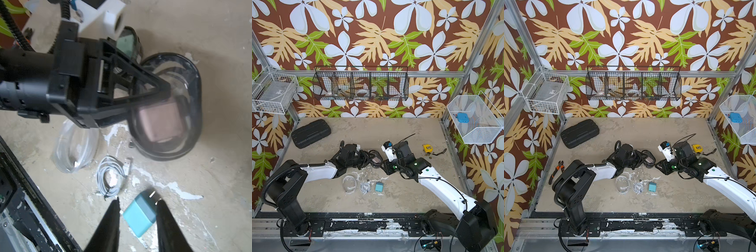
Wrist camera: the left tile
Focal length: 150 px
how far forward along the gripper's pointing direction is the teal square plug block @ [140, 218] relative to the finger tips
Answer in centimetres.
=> Around 7.5 cm
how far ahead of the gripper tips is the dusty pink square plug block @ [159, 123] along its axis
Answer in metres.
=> Around 0.074 m
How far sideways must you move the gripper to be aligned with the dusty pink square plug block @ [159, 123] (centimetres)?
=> Right 2.2 cm
